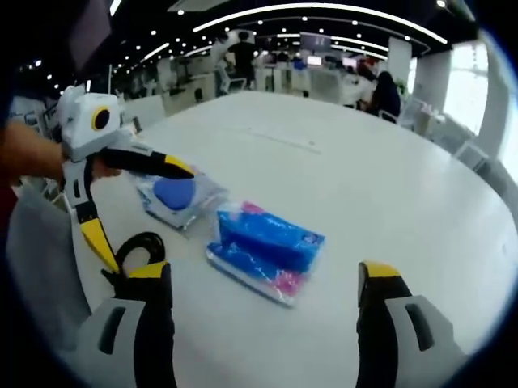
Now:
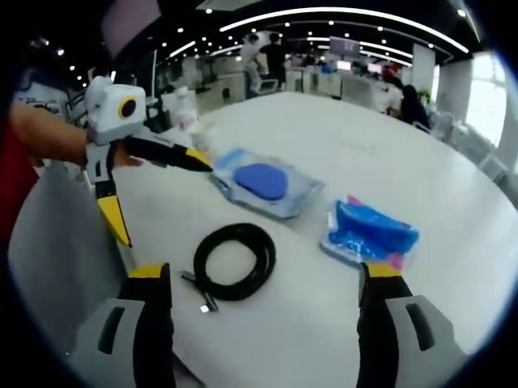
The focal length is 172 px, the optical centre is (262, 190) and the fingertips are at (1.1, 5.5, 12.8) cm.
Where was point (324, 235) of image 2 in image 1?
[206, 247]
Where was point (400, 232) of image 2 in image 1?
[289, 248]
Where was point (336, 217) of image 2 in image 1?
[219, 228]
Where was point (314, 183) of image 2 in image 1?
[215, 191]
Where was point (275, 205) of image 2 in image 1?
[176, 215]
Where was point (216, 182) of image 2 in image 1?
[142, 193]
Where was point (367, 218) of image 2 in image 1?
[255, 230]
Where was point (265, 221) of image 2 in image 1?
[167, 230]
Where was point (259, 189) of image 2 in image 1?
[168, 199]
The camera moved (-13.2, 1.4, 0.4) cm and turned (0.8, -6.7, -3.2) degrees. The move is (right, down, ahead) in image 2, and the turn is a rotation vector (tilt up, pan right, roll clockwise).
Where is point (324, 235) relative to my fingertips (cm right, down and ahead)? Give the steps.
Match in image 1: (206, 247)
Lens distortion: too large to triangulate
Depth by eye ~ 21.0 cm
Right of the camera ~ 8.2 cm
Down from the camera ~ 5.9 cm
Offset = (right, down, depth) - fingertips = (8.2, 5.9, 21.0) - (1.1, 5.5, 12.8) = (7.1, 0.4, 8.2) cm
Between the fingers? no
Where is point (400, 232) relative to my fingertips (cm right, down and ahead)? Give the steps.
Match in image 1: (289, 248)
Lens distortion: too large to triangulate
Depth by eye ~ 16.5 cm
Right of the camera ~ 17.8 cm
Down from the camera ~ 5.4 cm
Offset = (right, down, depth) - fingertips = (17.8, 5.4, 16.5) - (1.1, 5.5, 12.8) = (16.7, -0.1, 3.7) cm
Between the fingers? no
